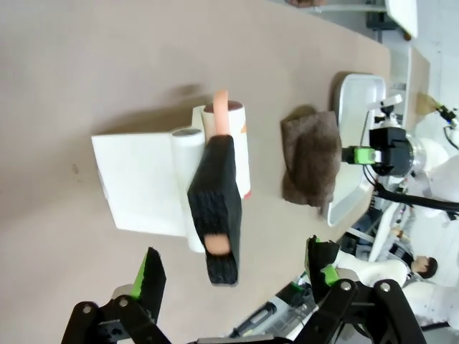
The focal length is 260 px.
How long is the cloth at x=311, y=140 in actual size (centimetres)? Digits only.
15.0
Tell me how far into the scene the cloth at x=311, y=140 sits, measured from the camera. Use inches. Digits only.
15.4
